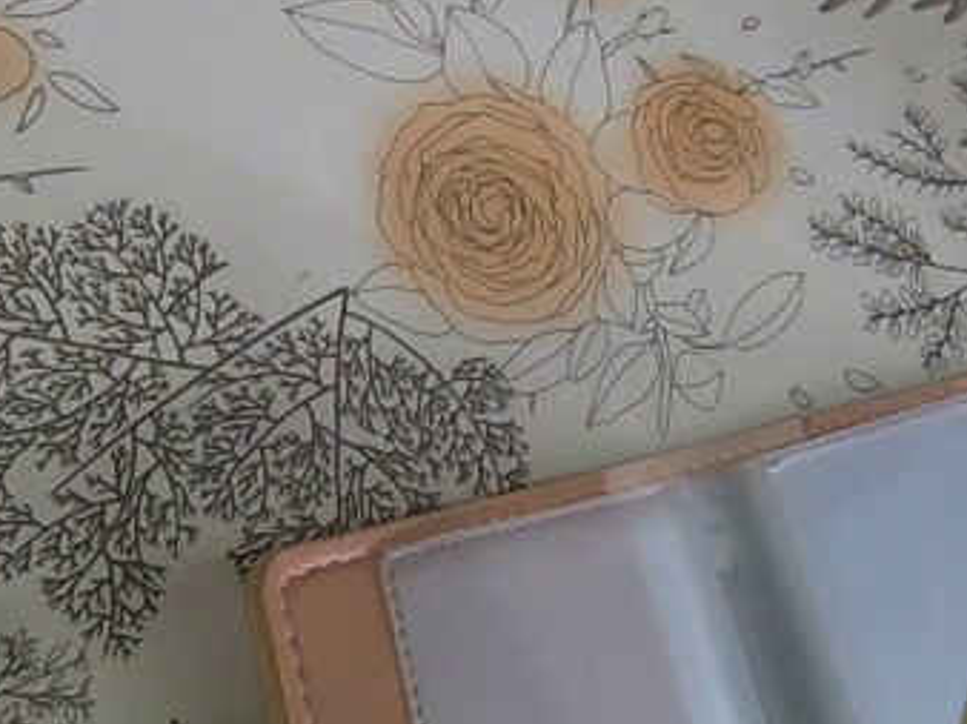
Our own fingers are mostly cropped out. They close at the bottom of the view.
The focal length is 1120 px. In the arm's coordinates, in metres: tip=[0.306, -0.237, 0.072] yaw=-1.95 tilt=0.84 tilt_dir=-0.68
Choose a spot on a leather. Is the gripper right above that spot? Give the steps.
Leather: at (318, 596)
Going straight down, the gripper lands at: (285, 718)
Gap right in the picture ≈ 0.004 m
Gap up in the picture ≈ 0.014 m
Picture right, in the arm's axes = (cos(yaw), sin(yaw)) = (cos(-1.95), sin(-1.95)) = (-0.370, -0.929)
Picture up, in the arm's axes = (-sin(yaw), cos(yaw)) = (0.929, -0.370)
Move = gap right × picture right + gap up × picture up = 0.004 × (-0.370, -0.929) + 0.014 × (0.929, -0.370) = (0.012, -0.009) m
Target = tip + move = (0.306, -0.237) + (0.012, -0.009) = (0.318, -0.246) m
Length of the move = √(0.012² + (-0.009)²) = 0.015 m
Lined up (within 0.02 m)? 0.015 < 0.02, so yes
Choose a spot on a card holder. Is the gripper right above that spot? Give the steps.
Card holder: at (622, 719)
Going straight down, the gripper lands at: (285, 718)
Gap right in the picture ≈ 0.050 m
Gap up in the picture ≈ -0.001 m
Picture right, in the arm's axes = (cos(yaw), sin(yaw)) = (cos(-1.95), sin(-1.95)) = (-0.370, -0.929)
Picture up, in the arm's axes = (-sin(yaw), cos(yaw)) = (0.929, -0.370)
Move = gap right × picture right + gap up × picture up = 0.050 × (-0.370, -0.929) + (-0.001) × (0.929, -0.370) = (-0.019, -0.046) m
Target = tip + move = (0.306, -0.237) + (-0.019, -0.046) = (0.287, -0.283) m
Length of the move = √((-0.019)² + (-0.046)²) = 0.050 m
Lined up (within 0.02 m)? 0.050 ≥ 0.02, so no
